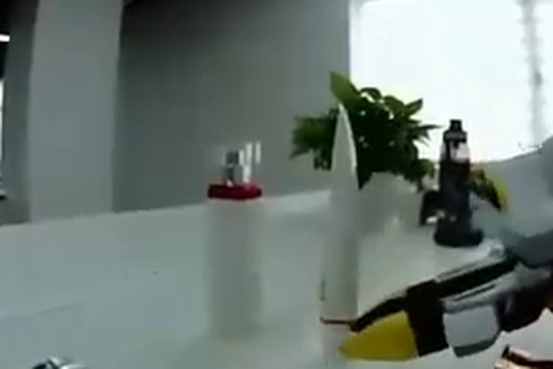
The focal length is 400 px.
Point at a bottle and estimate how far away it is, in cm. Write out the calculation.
Pixel: (233, 197)
Endpoints: (209, 240), (262, 240)
Size in pixels = 262 - 209 = 53 px
Real size: about 4.4 cm
Distance from the camera = focal length * real size / size in pixels = 400 * 4.4 / 53 = 33.2 cm
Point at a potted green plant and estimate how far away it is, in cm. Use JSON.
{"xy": [385, 125], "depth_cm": 89.9}
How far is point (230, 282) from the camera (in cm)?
33.0
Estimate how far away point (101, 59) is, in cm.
262.2
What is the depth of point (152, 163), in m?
3.512
